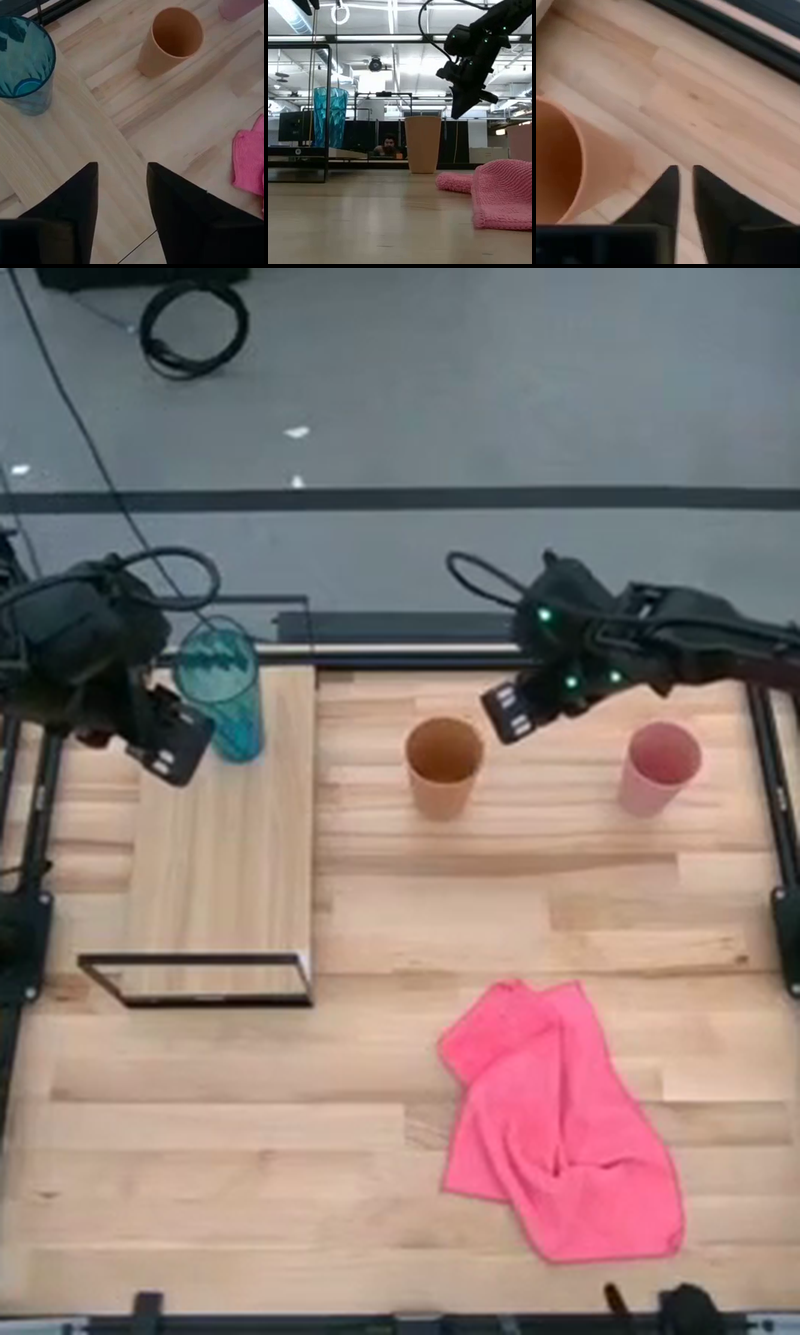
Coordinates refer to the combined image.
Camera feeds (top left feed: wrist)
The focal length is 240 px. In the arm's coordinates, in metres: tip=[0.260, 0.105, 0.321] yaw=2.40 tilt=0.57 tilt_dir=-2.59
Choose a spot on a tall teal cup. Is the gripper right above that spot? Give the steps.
Tall teal cup: at (11, 62)
Where the gripper would land: (77, 180)
Gap right in the picture ≈ -0.099 m
Gap up in the picture ≈ 0.154 m
Picture right, in the arm's axes = (cos(yaw), sin(yaw)) = (cos(2.40), sin(2.40)) = (-0.737, 0.675)
Picture up, in the arm's axes = (-sin(yaw), cos(yaw)) = (-0.675, -0.737)
Move = gap right * picture right + gap up * picture up = -0.099 * (-0.737, 0.675) + 0.154 * (-0.675, -0.737) = (-0.031, -0.180) m
Goal = tip + move = (0.260, 0.105) + (-0.031, -0.180) = (0.229, -0.075) m
Length of the move = sqrt((-0.031)^2 + (-0.180)^2) = 0.183 m
Lined up (within 0.02 m)? 0.183 >= 0.02, so no
